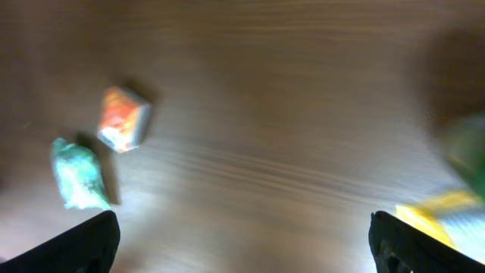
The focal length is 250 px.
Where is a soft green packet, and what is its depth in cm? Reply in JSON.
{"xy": [76, 167], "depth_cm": 37.4}
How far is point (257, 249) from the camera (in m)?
0.346
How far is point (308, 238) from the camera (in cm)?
31.1
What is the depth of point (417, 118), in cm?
23.0
